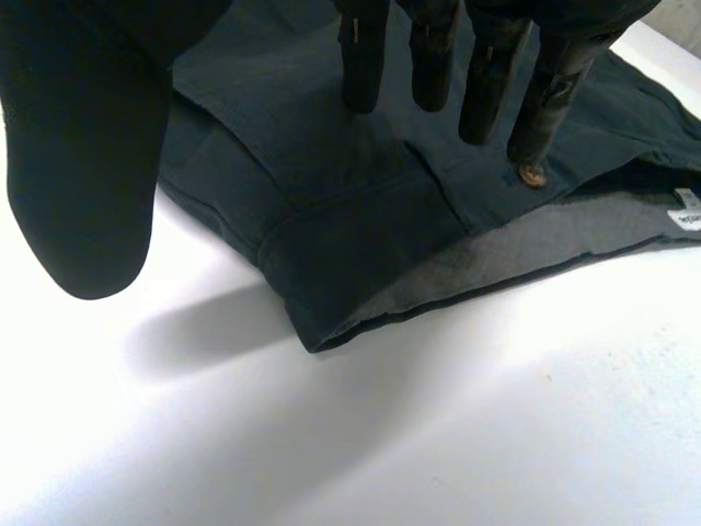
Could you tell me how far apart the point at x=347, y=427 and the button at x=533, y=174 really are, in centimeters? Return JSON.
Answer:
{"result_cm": 16.9}
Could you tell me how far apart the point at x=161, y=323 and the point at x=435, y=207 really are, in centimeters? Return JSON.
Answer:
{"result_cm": 12.1}
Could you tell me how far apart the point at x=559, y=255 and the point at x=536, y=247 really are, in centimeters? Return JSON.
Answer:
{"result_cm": 1.4}
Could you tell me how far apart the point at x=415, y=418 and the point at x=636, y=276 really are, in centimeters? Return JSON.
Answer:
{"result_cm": 16.4}
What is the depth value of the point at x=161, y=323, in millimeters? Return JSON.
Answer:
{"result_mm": 146}
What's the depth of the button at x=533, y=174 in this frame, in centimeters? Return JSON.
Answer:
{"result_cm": 23.1}
